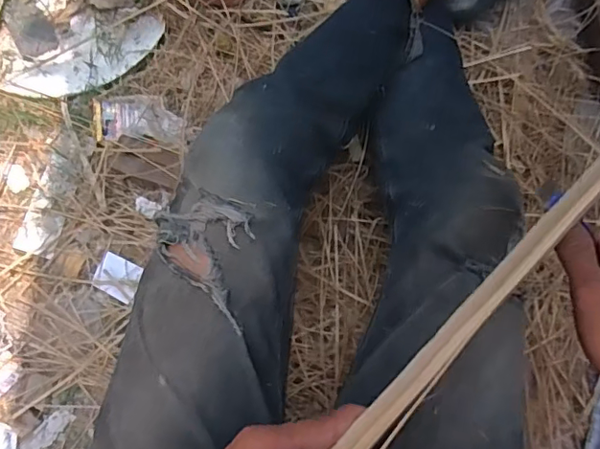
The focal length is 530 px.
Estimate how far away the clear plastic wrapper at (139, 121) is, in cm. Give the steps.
Edges: (93, 118), (185, 123)
Actual size: about 13.9 cm
Apparent size = sqrt((185 - 93)^2 + (123 - 118)^2) = 92 px
Depth = focal length * actual size / apparent size = 530 * 13.9 / 92 = 80.1 cm
